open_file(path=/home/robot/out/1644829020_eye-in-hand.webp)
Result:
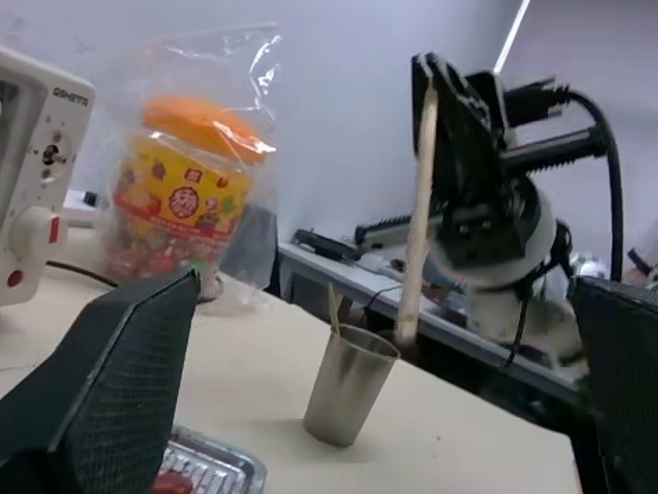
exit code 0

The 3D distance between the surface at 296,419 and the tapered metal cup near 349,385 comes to 63mm.
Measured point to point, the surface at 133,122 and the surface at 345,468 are 527mm apart.
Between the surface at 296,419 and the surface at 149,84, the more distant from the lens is the surface at 149,84.
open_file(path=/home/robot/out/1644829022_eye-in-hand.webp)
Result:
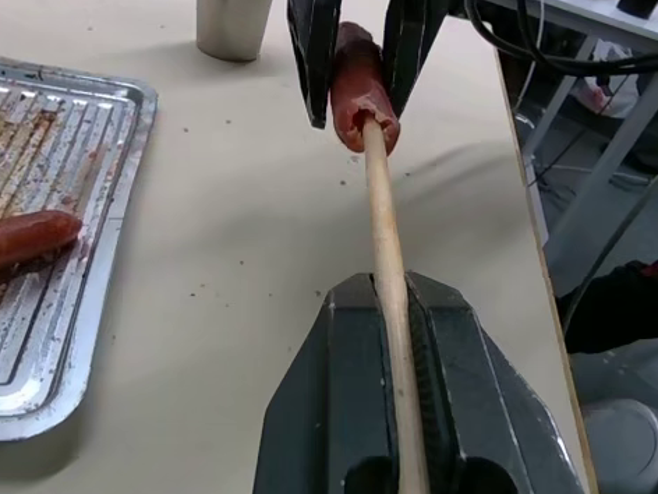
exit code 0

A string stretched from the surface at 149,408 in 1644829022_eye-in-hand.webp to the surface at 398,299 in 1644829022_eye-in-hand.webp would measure 110mm.
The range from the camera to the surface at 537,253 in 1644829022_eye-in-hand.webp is 292mm.
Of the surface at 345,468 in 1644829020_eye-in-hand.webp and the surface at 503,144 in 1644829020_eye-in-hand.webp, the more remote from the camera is the surface at 345,468 in 1644829020_eye-in-hand.webp.
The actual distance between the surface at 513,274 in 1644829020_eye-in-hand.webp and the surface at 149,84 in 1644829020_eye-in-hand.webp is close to 599mm.
